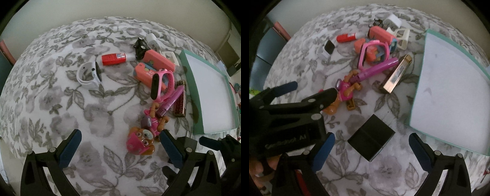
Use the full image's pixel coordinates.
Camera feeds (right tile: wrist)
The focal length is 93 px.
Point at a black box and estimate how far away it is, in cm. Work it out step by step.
Position in the image: (371, 137)
Edge pixels: (360, 127), (383, 148)
Apparent span = √((383 - 360)² + (148 - 127)²) = 31 px
Real span ≈ 3.8 cm
Depth = focal length × real span / apparent span = 93 × 3.8 / 31 = 11.4 cm
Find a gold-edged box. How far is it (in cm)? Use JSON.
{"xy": [397, 74], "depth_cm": 12.9}
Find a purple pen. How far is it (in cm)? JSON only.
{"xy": [377, 68], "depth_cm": 12.9}
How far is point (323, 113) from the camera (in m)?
0.156
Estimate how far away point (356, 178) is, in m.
0.121
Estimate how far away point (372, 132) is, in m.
0.110
